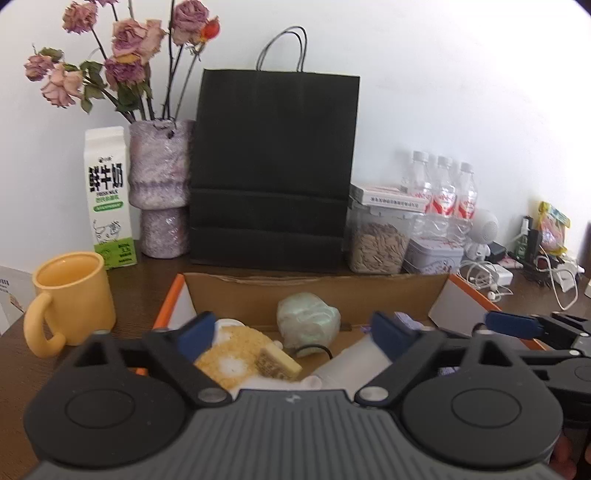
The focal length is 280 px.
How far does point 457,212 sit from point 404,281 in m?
0.317

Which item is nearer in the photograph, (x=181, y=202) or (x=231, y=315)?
(x=231, y=315)

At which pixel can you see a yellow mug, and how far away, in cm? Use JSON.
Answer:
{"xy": [72, 299], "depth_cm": 20.4}

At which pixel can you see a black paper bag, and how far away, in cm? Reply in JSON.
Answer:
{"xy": [275, 166], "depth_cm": 40.8}

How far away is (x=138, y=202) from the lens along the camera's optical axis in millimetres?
398

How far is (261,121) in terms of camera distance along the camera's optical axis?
387 millimetres

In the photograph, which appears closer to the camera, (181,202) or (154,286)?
(154,286)

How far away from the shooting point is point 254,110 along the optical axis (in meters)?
0.382

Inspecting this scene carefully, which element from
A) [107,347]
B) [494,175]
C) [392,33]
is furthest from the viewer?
[494,175]

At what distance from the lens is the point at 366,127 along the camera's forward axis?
1.606ft

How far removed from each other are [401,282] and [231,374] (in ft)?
0.734

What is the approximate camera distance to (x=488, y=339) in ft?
0.253

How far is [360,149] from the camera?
0.505 metres

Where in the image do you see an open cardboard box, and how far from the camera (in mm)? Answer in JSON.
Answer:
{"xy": [314, 291], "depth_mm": 289}

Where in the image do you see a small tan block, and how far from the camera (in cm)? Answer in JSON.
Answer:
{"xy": [279, 363], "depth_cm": 18.1}

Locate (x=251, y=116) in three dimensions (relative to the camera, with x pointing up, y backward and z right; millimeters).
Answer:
(198, -384, -64)

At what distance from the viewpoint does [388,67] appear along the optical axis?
1.459 feet

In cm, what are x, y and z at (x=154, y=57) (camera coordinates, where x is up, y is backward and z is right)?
(37.4, -39.9, -27.5)

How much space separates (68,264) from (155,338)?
11.03 inches

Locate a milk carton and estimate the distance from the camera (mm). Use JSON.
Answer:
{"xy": [109, 195], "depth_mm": 355}

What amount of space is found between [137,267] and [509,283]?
71.7 centimetres

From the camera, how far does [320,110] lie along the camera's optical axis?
38.0cm

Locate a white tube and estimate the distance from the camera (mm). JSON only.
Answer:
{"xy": [351, 363], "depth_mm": 188}
